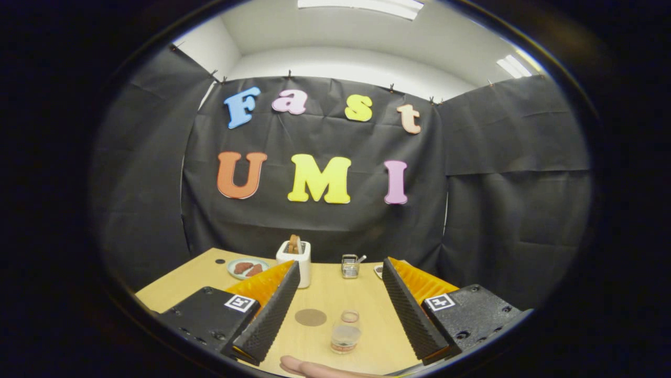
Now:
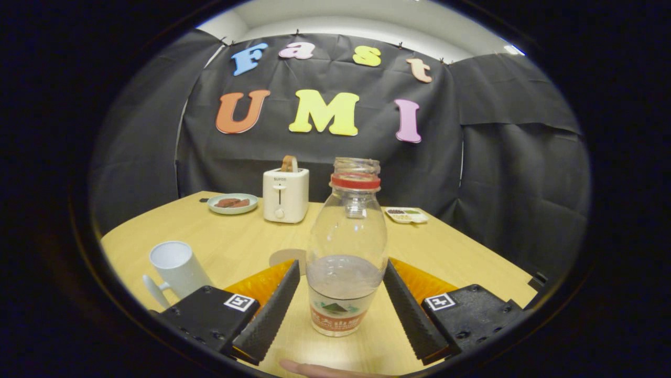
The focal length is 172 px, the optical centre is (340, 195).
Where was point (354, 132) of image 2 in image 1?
[347, 200]
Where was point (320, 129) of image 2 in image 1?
[316, 198]
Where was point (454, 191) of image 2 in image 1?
[438, 237]
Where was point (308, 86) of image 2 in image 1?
[303, 150]
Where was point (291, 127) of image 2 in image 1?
[290, 196]
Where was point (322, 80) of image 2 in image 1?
[315, 142]
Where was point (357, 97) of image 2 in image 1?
[349, 162]
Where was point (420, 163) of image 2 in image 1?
[407, 218]
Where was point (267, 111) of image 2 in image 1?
[265, 177]
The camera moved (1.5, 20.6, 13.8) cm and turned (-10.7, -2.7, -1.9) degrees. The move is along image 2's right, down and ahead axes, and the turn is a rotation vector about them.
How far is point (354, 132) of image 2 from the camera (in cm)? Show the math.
Same point in image 1: (347, 200)
Lens distortion: too large to triangulate
Depth by eye: about 79.4 cm
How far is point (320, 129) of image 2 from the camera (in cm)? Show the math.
Same point in image 1: (316, 198)
Lens distortion: too large to triangulate
Depth by eye: about 77.2 cm
